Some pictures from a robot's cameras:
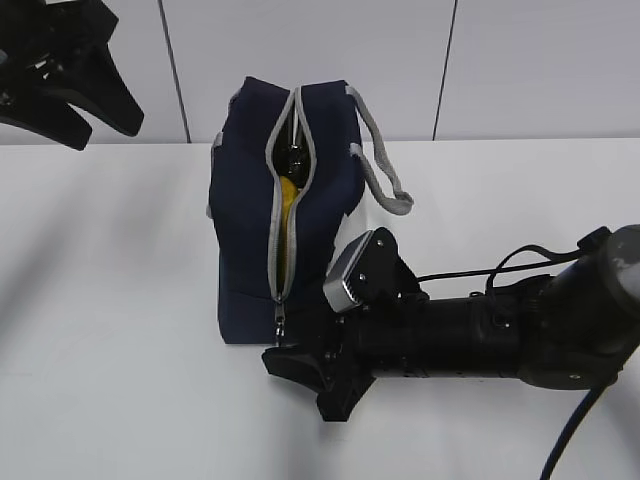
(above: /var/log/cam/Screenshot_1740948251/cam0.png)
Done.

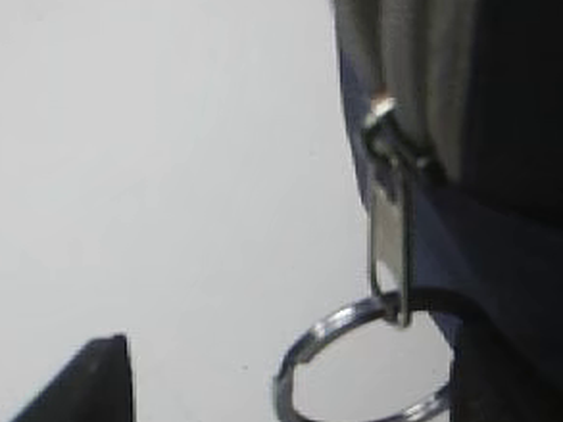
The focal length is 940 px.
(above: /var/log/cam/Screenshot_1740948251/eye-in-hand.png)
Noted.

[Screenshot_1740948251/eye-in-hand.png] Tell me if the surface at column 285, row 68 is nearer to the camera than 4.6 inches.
No
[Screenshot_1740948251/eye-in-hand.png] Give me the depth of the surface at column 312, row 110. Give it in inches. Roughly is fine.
10
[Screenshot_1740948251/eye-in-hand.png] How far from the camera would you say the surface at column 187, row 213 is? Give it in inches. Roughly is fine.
9
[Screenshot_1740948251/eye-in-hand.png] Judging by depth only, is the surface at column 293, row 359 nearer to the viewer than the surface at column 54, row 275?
Yes
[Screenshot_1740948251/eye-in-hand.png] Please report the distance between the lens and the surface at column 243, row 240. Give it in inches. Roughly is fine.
9
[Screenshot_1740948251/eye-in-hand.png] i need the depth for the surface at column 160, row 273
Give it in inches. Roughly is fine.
9
